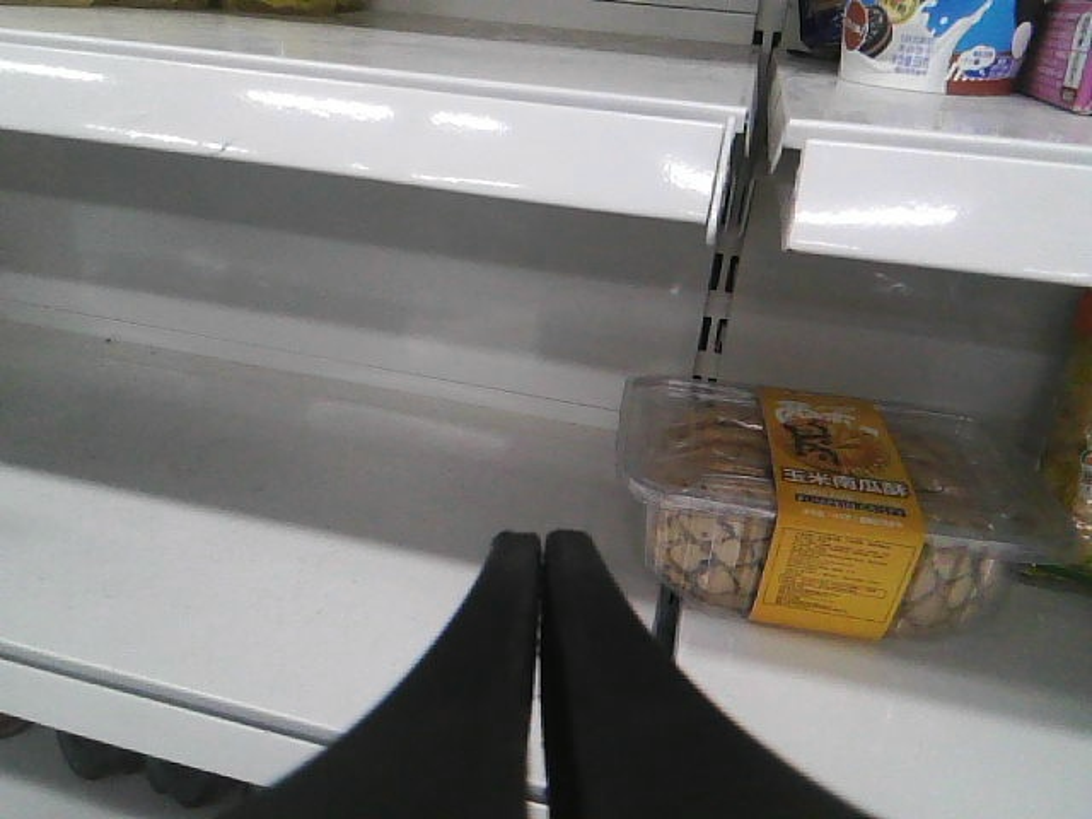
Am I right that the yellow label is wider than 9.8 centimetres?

No

